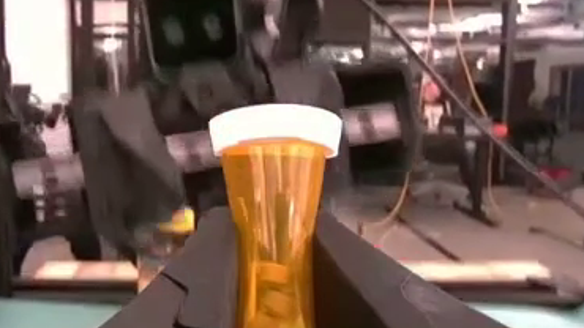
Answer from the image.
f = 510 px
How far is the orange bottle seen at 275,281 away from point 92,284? Around 630 mm.
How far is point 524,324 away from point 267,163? Around 638 mm.
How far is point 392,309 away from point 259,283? Around 29 mm.
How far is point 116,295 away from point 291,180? Around 620 mm.
